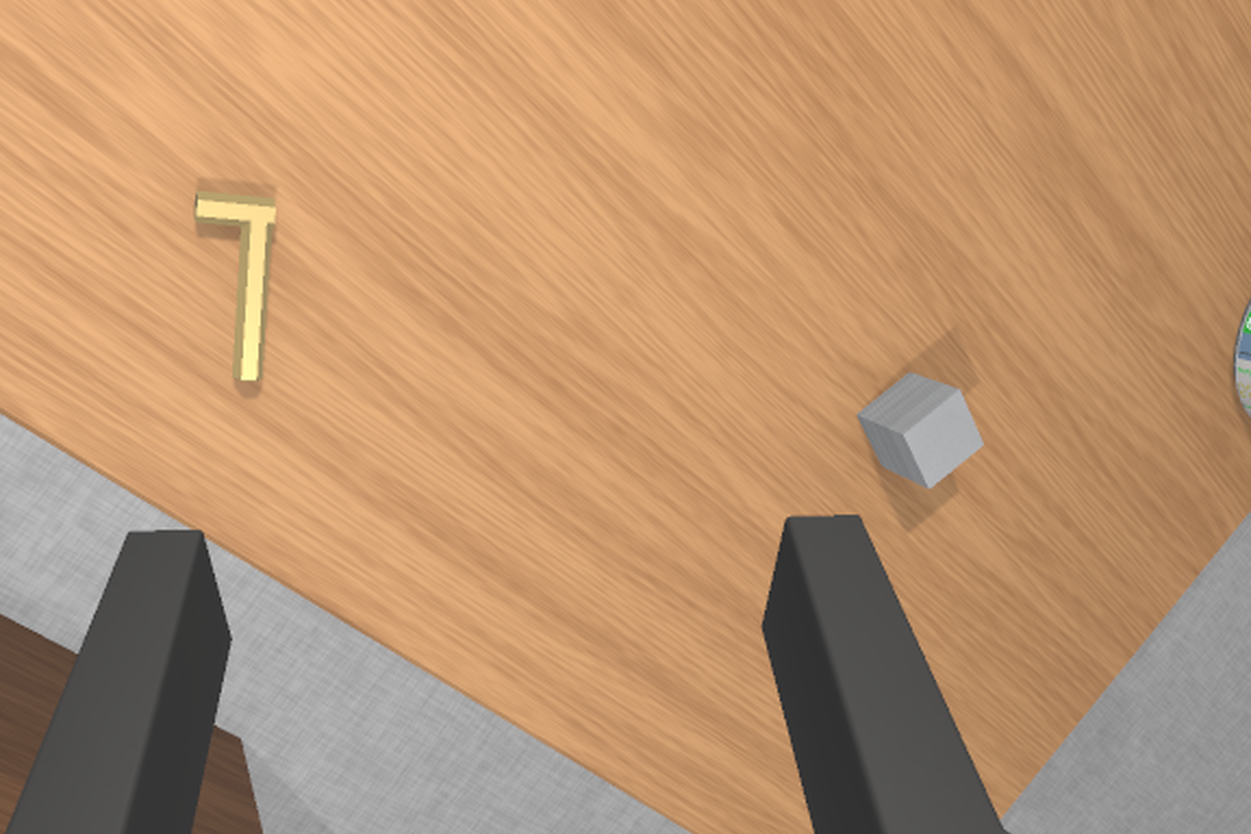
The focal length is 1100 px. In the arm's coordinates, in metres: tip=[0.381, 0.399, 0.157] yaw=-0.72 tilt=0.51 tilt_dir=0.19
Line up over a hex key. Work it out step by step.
Hex key: pixel (250, 270)
Spot straight below the gripper: (248, 281)
Error right in the picture ~ 0.002 m
Error up in the picture ~ 0.003 m
Picture right, in the arm's axes = (cos(yaw), sin(yaw)) = (cos(-0.72), sin(-0.72)) = (0.752, -0.659)
Picture up, in the arm's axes = (-sin(yaw), cos(yaw)) = (0.659, 0.752)
Move = error right * picture right + error up * picture up = 0.002 * (0.752, -0.659) + 0.003 * (0.659, 0.752) = (0.003, 0.001) m
Target = tip + move = (0.381, 0.399) + (0.003, 0.001) = (0.384, 0.400) m
Distance to move = sqrt(0.003**2 + 0.001**2) = 0.003 m
Lined up already (within 0.02 m)? 0.003 < 0.02, so yes
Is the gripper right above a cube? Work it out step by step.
Cube: pixel (919, 428)
Spot straight below the gripper: (248, 281)
Error right in the picture ~ 0.213 m
Error up in the picture ~ -0.062 m
Picture right, in the arm's axes = (cos(yaw), sin(yaw)) = (cos(-0.72), sin(-0.72)) = (0.752, -0.659)
Picture up, in the arm's axes = (-sin(yaw), cos(yaw)) = (0.659, 0.752)
Move = error right * picture right + error up * picture up = 0.213 * (0.752, -0.659) + (-0.062) * (0.659, 0.752) = (0.119, -0.187) m
Target = tip + move = (0.381, 0.399) + (0.119, -0.187) = (0.500, 0.212) m
Distance to move = sqrt(0.119**2 + (-0.187)**2) = 0.222 m
Lined up (within 0.02 m)? 0.222 >= 0.02, so no
